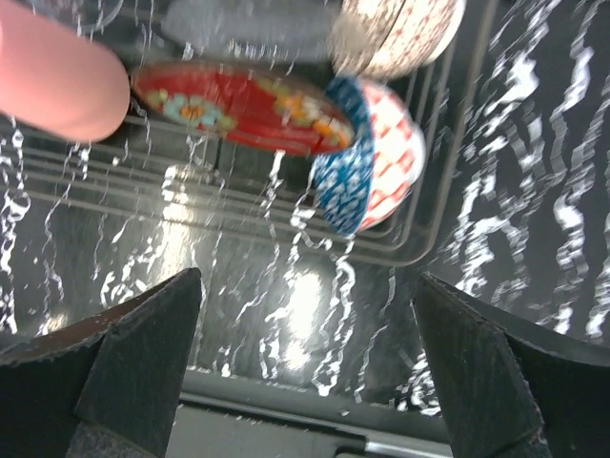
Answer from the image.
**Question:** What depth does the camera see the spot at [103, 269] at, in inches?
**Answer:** 14.9 in

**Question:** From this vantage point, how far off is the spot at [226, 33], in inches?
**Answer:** 9.3 in

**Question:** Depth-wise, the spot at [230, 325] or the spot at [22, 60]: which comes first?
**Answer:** the spot at [22, 60]

